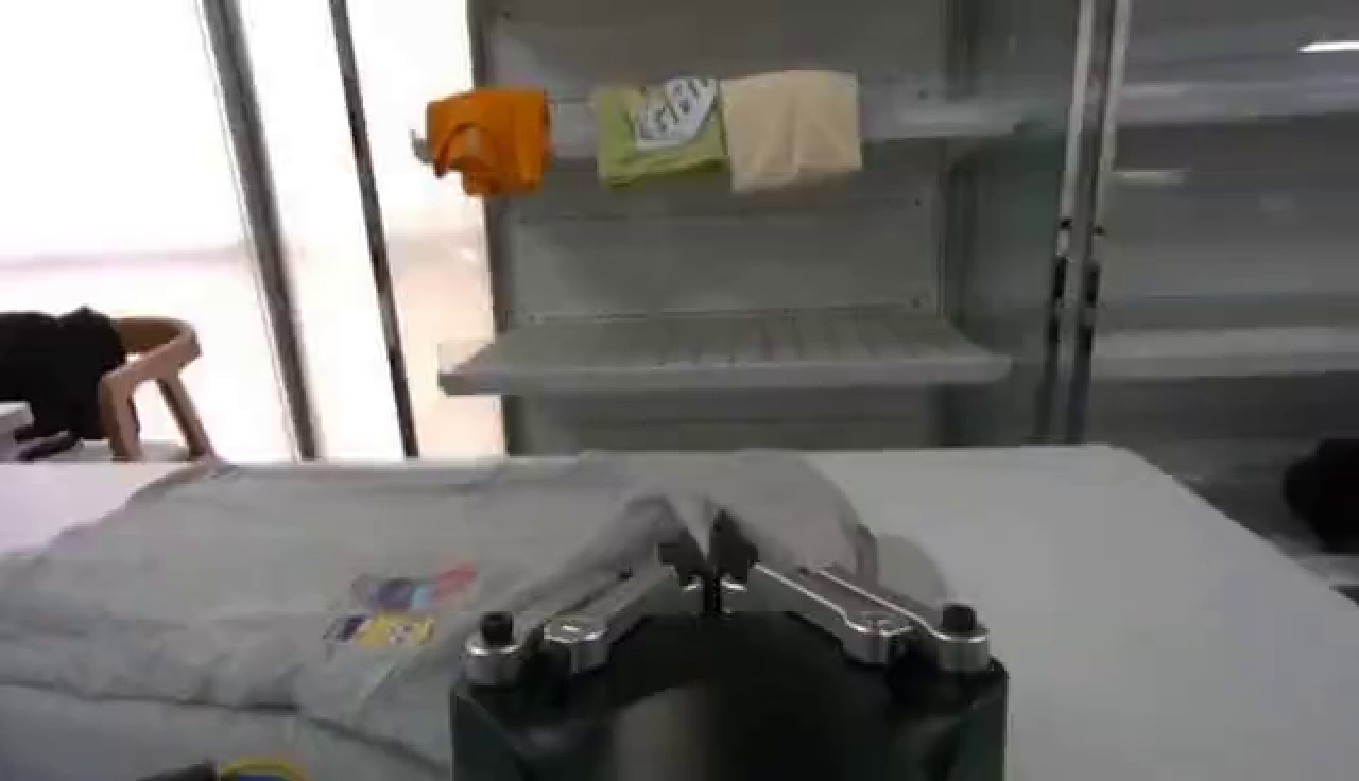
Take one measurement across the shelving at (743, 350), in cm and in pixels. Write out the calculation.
Physical size ~ 87.4 cm
Edges: (471, 356), (977, 345)
Size in pixels = sqrt((977 - 471)**2 + (356 - 345)**2) = 506 px
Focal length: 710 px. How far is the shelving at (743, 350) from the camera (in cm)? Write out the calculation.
Distance = focal length * physical size / size in pixels = 710 * 87.4 / 506 = 122.6 cm
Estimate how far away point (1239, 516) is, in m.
1.282
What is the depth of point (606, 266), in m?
1.459
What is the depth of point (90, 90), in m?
1.738
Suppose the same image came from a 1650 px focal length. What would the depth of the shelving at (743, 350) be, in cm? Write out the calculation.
Distance = focal length * physical size / size in pixels = 1650 * 87.4 / 506 = 285.0 cm
